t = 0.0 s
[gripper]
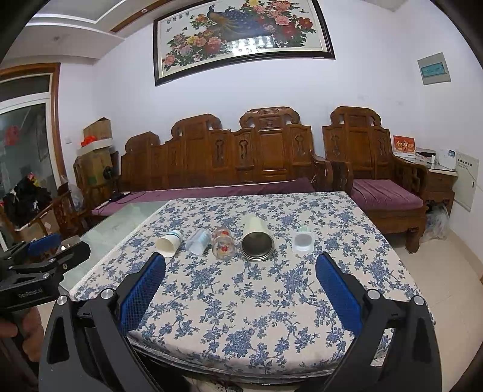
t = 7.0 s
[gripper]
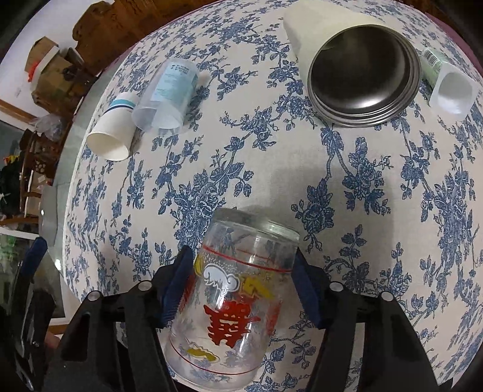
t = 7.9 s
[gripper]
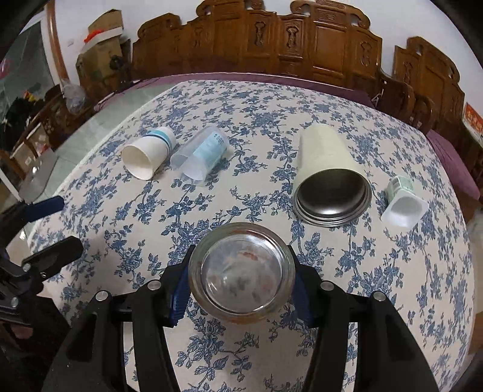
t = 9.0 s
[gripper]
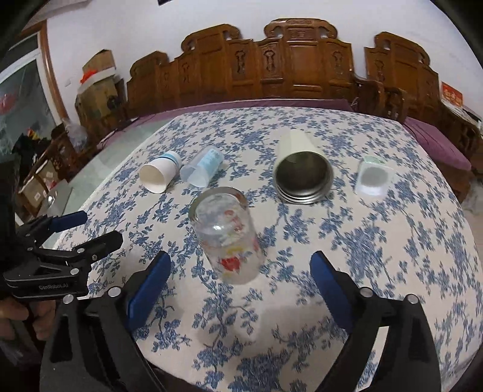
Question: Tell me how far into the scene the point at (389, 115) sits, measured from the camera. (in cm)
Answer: 56.2

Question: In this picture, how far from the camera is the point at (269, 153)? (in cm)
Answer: 40.4

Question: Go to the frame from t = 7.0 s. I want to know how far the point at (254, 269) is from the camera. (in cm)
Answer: 8.1

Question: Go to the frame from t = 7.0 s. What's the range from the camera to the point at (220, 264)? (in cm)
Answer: 8.3

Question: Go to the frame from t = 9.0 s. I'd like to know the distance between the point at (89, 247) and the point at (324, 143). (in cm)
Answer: 47.8

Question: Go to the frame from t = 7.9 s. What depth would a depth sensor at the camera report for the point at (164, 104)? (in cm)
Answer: 48.5

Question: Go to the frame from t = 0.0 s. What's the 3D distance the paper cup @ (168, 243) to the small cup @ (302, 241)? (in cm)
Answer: 39.9

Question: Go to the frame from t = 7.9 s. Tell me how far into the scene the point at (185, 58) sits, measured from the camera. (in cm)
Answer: 112.1

